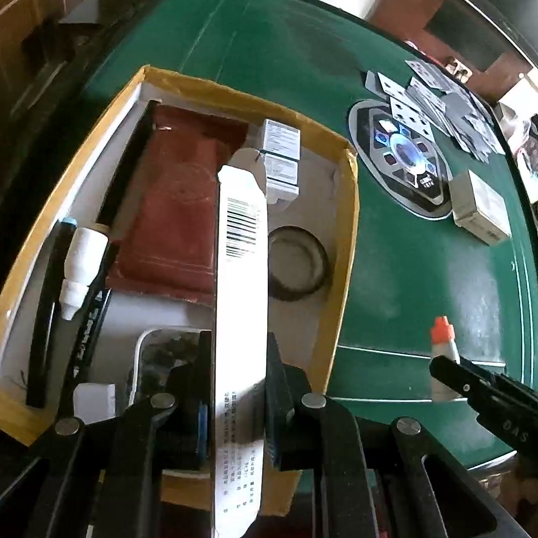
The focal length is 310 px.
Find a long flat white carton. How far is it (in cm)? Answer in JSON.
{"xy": [241, 292], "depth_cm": 9.1}
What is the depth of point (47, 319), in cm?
18.6
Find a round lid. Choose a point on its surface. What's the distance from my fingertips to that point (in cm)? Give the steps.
Where the fingertips would meet: pixel (234, 351), depth ~ 13.1 cm
Round lid: pixel (296, 262), depth ~ 24.6 cm
Forward = object depth - fingertip depth = 24.6 - 13.1 = 11.5 cm
Right of the fingertips ~ 4.9 cm
Down from the fingertips ~ -4.0 cm
Straight-line distance = sqrt(forward**2 + right**2 + down**2) = sqrt(11.5**2 + 4.9**2 + (-4.0)**2) = 13.1 cm
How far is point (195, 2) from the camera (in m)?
0.371
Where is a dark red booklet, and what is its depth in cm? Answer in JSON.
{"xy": [176, 201], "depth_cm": 22.1}
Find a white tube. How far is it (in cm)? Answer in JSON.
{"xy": [81, 266], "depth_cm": 19.5}
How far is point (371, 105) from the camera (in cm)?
36.9
